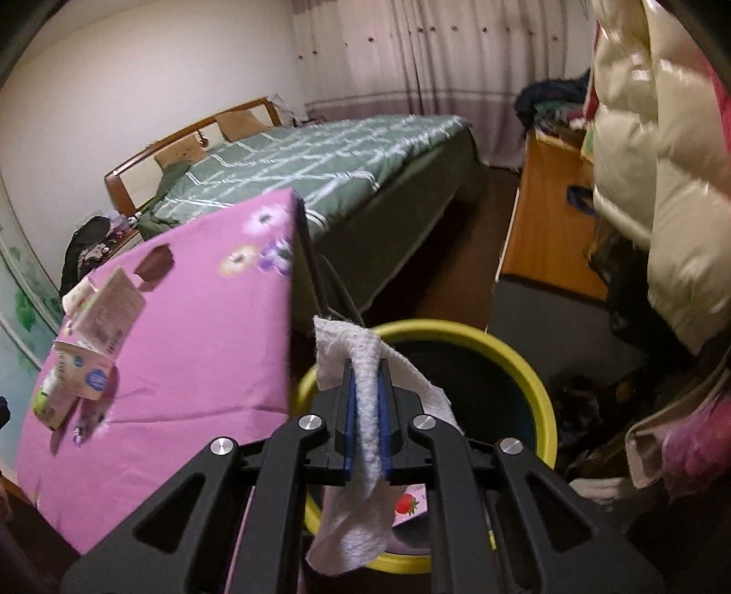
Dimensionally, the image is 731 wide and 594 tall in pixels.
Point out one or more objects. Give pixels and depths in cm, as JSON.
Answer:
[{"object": "wooden cabinet", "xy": [548, 220], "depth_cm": 58.9}, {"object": "white crumpled paper towel", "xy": [366, 411], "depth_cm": 9.6}, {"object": "yellow-rimmed bin", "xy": [526, 366], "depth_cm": 21.8}]

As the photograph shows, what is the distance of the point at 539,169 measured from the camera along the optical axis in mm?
844

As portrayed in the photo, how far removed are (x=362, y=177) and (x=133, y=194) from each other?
2.07 metres

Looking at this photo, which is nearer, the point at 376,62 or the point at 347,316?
the point at 347,316

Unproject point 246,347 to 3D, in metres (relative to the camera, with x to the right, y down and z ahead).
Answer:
(-0.103, 0.043, 0.233)

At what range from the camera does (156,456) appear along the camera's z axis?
0.16 meters

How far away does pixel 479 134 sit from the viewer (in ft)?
7.08

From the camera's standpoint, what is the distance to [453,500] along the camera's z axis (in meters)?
0.05

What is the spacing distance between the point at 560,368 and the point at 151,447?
0.75 metres

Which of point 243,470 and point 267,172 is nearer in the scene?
point 243,470

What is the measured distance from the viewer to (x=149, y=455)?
0.16 meters

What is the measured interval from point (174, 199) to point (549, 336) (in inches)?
81.52

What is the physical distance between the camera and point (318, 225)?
0.73 meters

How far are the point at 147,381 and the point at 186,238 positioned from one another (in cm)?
29.3

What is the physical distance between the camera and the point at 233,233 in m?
0.39

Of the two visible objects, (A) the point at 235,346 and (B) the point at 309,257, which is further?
(B) the point at 309,257

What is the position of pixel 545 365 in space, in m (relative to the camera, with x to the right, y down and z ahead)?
(0.438, 0.158, 0.558)

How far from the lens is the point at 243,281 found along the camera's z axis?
0.30 m
